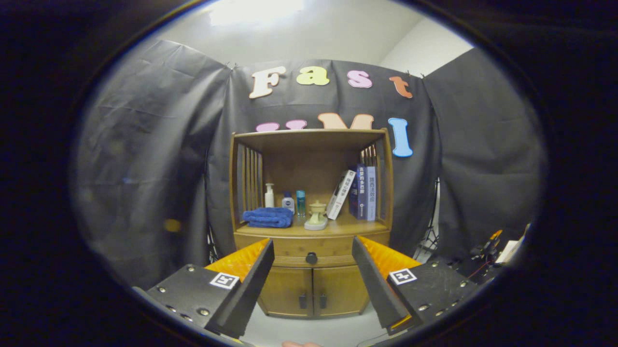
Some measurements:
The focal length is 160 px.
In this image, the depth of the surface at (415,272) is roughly six centimetres.
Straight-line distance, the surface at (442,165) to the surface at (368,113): seventy-six centimetres.
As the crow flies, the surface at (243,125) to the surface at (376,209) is ninety-six centimetres.
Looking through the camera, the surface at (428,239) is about one hundred one centimetres away.
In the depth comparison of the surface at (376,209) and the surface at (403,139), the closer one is the surface at (376,209).
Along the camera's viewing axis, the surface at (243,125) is ninety-one centimetres out.
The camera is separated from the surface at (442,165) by ninety-four centimetres.
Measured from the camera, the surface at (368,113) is ninety-four centimetres away.
